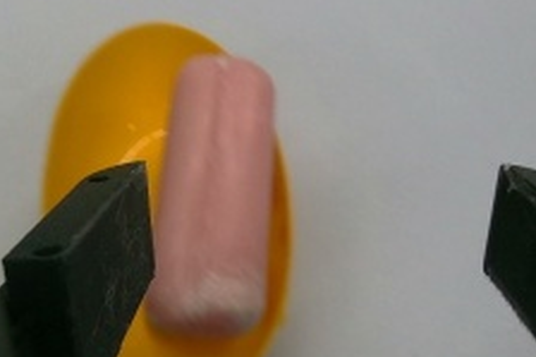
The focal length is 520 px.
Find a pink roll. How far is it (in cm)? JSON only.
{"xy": [211, 228], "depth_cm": 13.5}
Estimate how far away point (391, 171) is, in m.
0.230
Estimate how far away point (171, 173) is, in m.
0.146
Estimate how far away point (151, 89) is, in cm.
18.9
